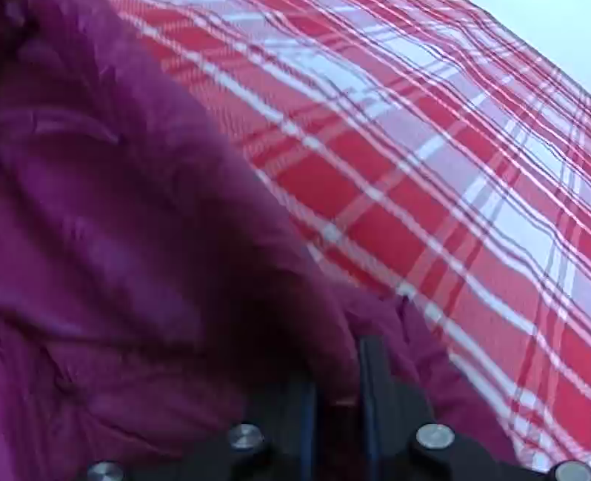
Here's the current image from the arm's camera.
(1) Range to the plaid cover @ [497, 190]? Give it in centimetres. Roughly is fine. Digits only.
Solution: 28
(2) In this image, which is closer: the point at [503, 307] or the point at [261, 323]?
Solution: point at [261, 323]
(3) Which of these is closer to the viewer: the point at [327, 47] or the point at [333, 464]?
Solution: point at [333, 464]
(4) From where this photo was taken, how far away is the point at [151, 129]? Give it in centimetres. Roughly is fine. Digits only.
Solution: 11
